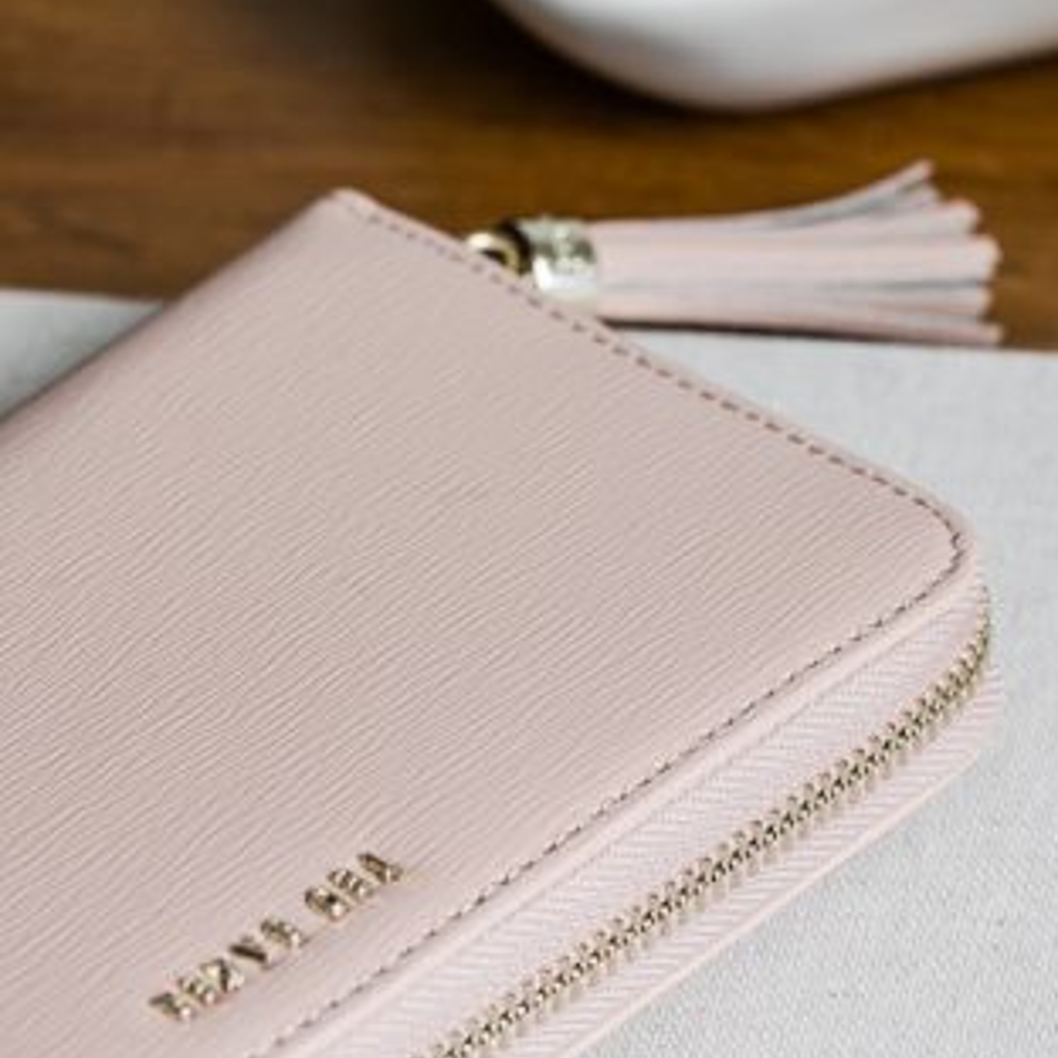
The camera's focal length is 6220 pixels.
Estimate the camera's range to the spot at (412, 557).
69.5 cm
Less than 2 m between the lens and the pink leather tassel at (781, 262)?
Yes
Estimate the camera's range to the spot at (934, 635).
68.9 cm
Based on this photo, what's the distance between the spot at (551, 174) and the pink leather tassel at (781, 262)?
4.9 cm
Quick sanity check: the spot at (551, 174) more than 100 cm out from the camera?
No
